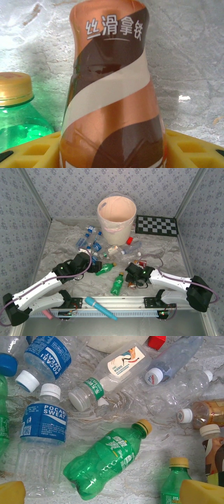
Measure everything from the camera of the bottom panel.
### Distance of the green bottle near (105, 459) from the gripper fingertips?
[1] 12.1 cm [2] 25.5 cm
[1] 12.1 cm

